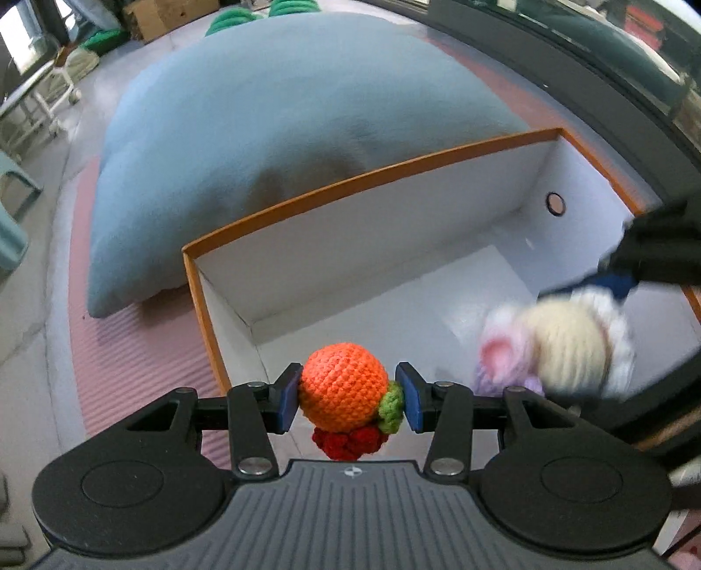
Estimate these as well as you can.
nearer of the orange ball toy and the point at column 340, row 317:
the orange ball toy
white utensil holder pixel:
white utensil holder not found
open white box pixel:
column 394, row 210
